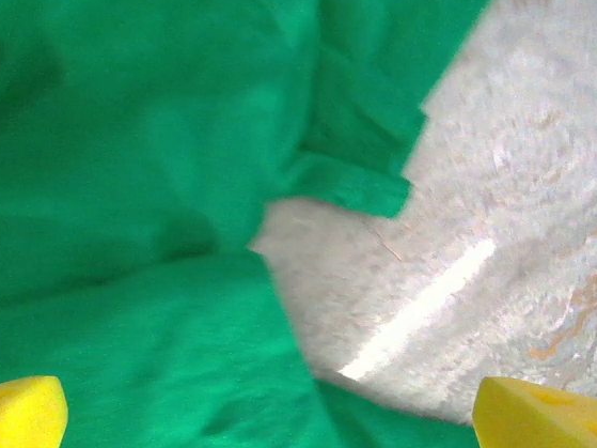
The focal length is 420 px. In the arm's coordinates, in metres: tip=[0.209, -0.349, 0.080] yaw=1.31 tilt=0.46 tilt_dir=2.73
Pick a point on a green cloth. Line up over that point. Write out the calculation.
Green cloth: pixel (111, 133)
Spot straight below the gripper: (260, 361)
Gap right in the image ≈ -0.043 m
Gap up in the image ≈ 0.068 m
Image right, in the arm's axes = (cos(yaw), sin(yaw)) = (cos(1.31), sin(1.31)) = (0.258, 0.966)
Image up, in the arm's axes = (-sin(yaw), cos(yaw)) = (-0.966, 0.258)
Move = gap right × image right + gap up × image up = -0.043 × (0.258, 0.966) + 0.068 × (-0.966, 0.258) = (-0.077, -0.024) m
Goal = tip + move = (0.209, -0.349) + (-0.077, -0.024) = (0.132, -0.373) m
Distance to move = √((-0.077)² + (-0.024)²) = 0.081 m
Lined up before moving (within 0.02 m)? 0.081 ≥ 0.02, so no
